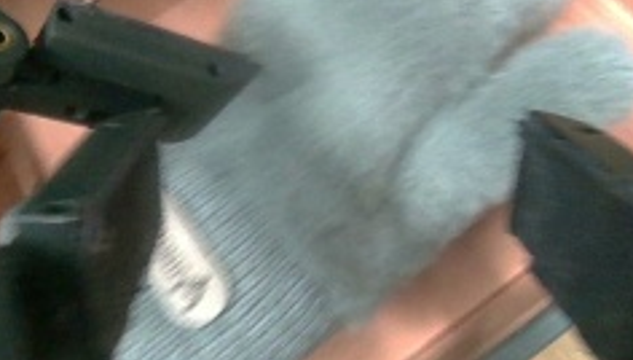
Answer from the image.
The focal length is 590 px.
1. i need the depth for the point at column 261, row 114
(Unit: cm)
Approximately 16.6 centimetres.
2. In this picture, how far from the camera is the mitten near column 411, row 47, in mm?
Its depth is about 163 millimetres.
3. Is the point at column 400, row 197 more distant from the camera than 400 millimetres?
no
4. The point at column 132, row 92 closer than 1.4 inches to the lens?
no
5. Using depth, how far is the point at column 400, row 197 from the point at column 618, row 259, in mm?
Looks like 87 millimetres.
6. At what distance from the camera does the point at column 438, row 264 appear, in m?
About 0.210 metres.
